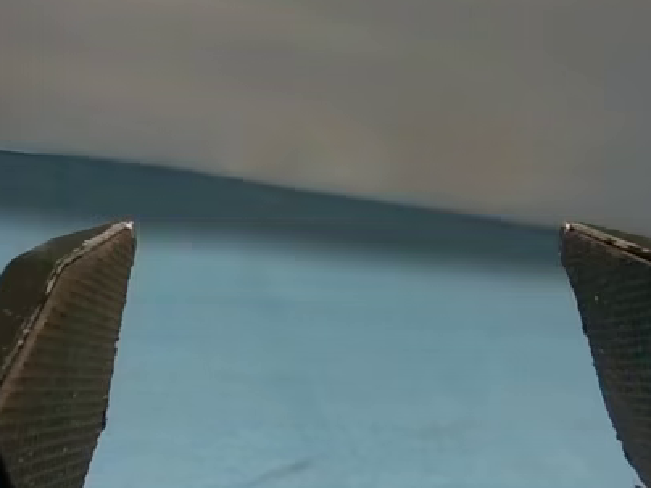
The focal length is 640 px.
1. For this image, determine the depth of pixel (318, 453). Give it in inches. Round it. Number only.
13
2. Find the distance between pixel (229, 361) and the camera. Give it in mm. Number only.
371
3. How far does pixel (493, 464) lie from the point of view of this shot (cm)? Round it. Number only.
35
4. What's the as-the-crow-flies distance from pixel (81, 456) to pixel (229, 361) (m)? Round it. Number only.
0.29
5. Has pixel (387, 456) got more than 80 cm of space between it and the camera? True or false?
false
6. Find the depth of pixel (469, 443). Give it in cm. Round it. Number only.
36
